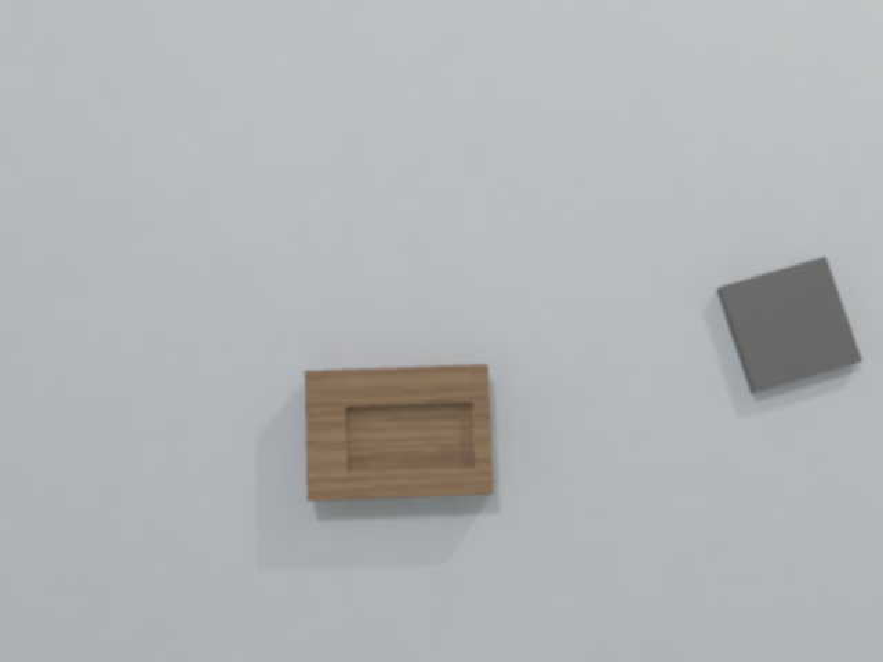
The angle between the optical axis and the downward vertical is 8 deg.
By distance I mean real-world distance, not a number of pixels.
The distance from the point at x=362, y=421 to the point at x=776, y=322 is 20.0cm.
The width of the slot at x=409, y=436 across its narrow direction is 3.0cm.
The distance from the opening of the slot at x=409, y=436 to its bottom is 0.5cm.
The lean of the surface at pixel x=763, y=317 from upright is 90 deg.
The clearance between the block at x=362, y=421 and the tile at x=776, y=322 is 11.7cm.
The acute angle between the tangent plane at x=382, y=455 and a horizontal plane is 0 deg.
